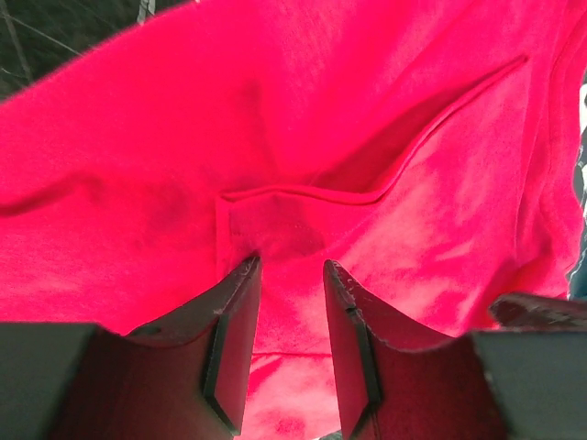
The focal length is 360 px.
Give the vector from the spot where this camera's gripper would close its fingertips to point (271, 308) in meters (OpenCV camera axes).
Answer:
(-0.008, 0.017, 0.005)

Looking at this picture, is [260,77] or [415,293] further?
[415,293]

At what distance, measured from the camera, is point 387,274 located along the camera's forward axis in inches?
7.00

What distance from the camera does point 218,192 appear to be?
131mm

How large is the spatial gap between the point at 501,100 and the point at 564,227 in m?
0.104

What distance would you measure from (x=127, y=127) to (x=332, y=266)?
0.283 ft

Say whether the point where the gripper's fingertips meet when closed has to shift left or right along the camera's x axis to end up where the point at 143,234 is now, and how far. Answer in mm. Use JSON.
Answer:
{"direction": "left", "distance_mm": 52}

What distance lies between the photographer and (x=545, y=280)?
22.3cm

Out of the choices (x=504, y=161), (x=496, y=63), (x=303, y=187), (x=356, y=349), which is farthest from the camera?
(x=504, y=161)

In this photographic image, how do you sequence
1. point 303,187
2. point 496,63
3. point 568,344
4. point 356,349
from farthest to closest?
point 496,63 → point 303,187 → point 356,349 → point 568,344

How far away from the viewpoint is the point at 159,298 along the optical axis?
0.137 meters

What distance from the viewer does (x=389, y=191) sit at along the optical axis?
0.155 meters

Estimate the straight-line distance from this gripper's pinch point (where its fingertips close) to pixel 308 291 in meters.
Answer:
0.016

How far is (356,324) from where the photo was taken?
84 mm

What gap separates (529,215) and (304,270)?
0.148 meters

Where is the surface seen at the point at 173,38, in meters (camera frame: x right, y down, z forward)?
(-0.038, -0.058, 0.110)

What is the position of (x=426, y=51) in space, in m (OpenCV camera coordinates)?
(0.054, -0.070, 0.144)

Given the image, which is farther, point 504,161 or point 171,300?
point 504,161

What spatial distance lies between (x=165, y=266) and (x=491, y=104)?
0.162 m

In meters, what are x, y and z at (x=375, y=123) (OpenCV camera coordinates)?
(0.033, -0.041, 0.147)

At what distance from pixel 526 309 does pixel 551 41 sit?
12.7 centimetres

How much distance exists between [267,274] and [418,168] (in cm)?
8.4

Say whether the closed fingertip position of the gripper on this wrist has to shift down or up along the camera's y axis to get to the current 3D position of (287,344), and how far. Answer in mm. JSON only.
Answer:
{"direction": "down", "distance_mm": 37}

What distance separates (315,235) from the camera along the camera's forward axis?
14.8 cm

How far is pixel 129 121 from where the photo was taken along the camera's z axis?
11.4cm

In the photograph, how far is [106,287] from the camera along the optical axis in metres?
0.129
